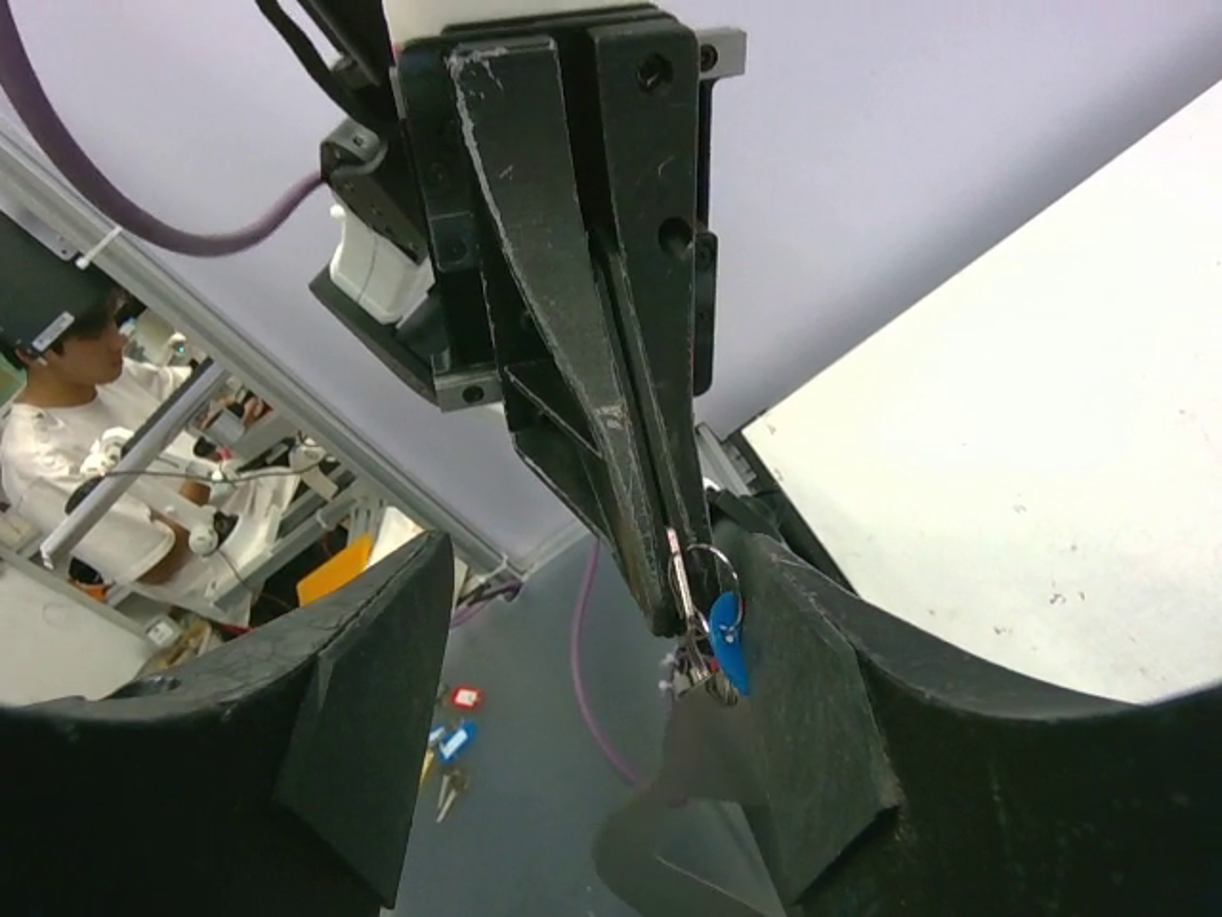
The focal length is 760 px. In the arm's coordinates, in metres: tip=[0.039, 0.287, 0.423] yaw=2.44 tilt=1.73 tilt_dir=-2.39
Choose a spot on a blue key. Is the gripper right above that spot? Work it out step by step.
Blue key: pixel (722, 616)
Spot straight below the gripper: (627, 583)
Error right in the image: about 0.017 m
Error up in the image: about -0.013 m
Image right, in the arm's axes = (cos(yaw), sin(yaw)) = (cos(2.44), sin(2.44)) = (-0.764, 0.645)
Image up, in the arm's axes = (-sin(yaw), cos(yaw)) = (-0.645, -0.764)
Move = error right * image right + error up * image up = 0.017 * (-0.764, 0.645) + (-0.013) * (-0.645, -0.764) = (-0.005, 0.021) m
New position = tip + move = (0.039, 0.287) + (-0.005, 0.021) = (0.034, 0.308) m
Distance to move = sqrt((-0.005)^2 + 0.021^2) = 0.022 m
Lined up (within 0.02 m)? 0.022 >= 0.02, so no
